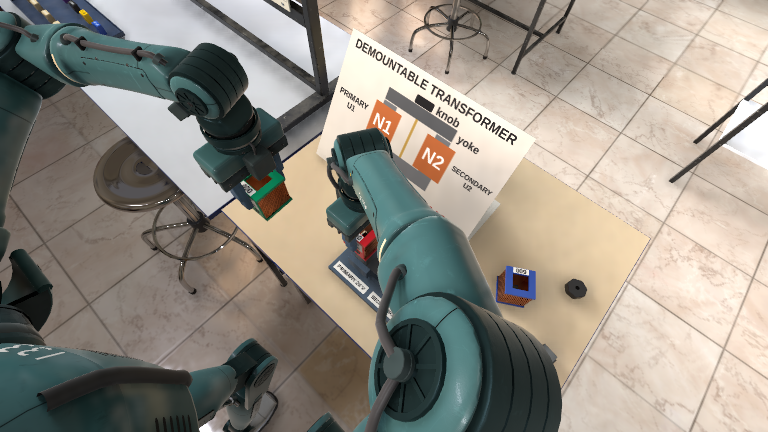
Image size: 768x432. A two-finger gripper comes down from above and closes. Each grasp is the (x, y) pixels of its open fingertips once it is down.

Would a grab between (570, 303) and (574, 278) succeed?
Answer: Yes

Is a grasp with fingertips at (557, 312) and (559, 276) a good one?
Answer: No

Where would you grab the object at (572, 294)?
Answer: [[563, 279], [583, 303]]

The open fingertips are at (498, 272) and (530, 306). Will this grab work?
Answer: Yes

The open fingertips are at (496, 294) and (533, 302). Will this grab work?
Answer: Yes

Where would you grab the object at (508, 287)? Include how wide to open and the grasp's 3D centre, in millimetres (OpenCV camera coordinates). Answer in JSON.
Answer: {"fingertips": [[493, 281], [537, 289]], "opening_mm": 87, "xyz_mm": [260, 137, 712]}

